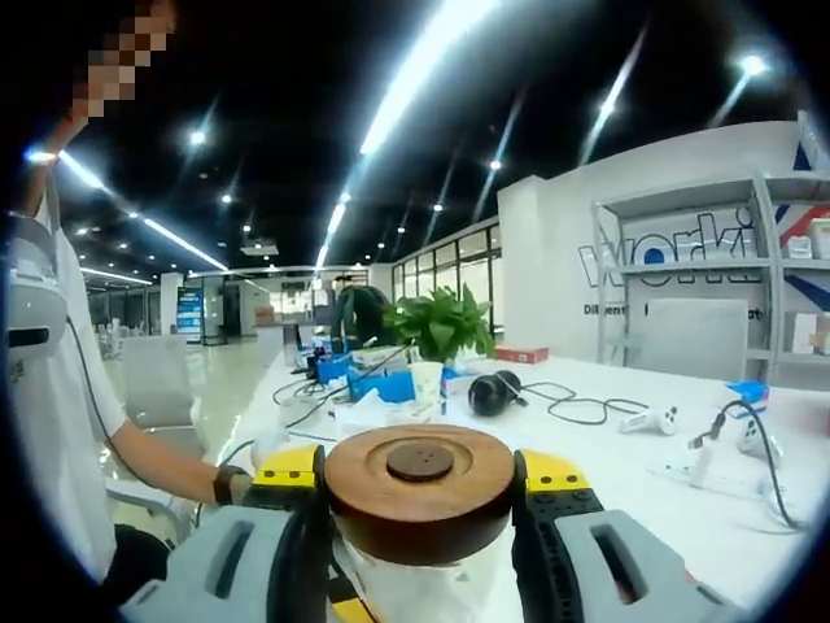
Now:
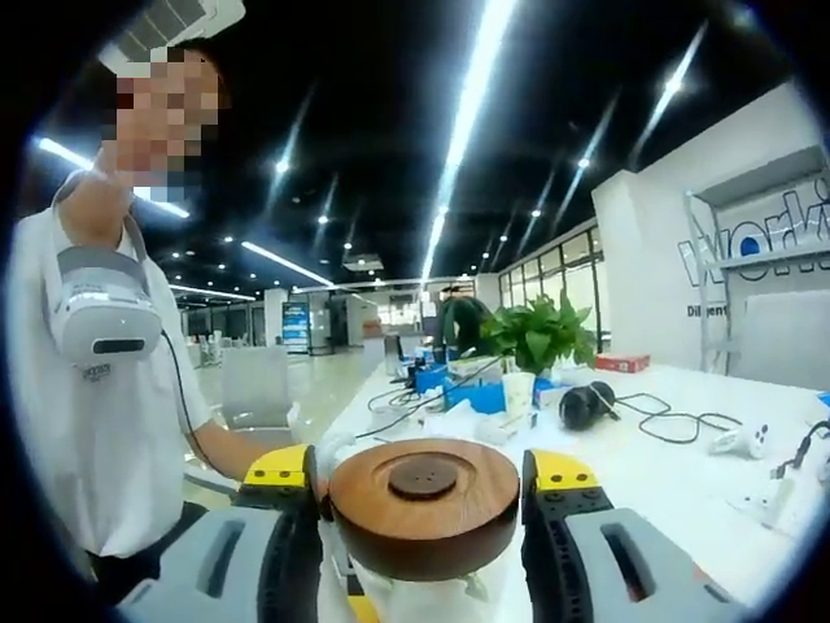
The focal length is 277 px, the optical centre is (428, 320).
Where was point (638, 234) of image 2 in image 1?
[539, 236]
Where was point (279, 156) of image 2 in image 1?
[194, 129]
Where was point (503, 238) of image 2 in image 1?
[401, 229]
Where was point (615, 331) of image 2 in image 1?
[508, 325]
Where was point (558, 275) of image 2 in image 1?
[452, 269]
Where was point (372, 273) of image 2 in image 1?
[267, 258]
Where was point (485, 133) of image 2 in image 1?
[403, 125]
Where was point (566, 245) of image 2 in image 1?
[462, 241]
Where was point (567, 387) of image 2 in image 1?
[472, 376]
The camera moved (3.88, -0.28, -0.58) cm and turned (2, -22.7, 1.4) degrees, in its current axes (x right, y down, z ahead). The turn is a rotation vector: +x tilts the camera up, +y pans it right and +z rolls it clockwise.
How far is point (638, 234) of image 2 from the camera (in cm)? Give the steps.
Match in image 1: (539, 236)
Lens distortion: too large to triangulate
Estimated depth ≈ 214.6 cm
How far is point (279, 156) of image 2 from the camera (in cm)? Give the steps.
Match in image 1: (194, 129)
Lens distortion: too large to triangulate
Estimated depth ≈ 215.2 cm
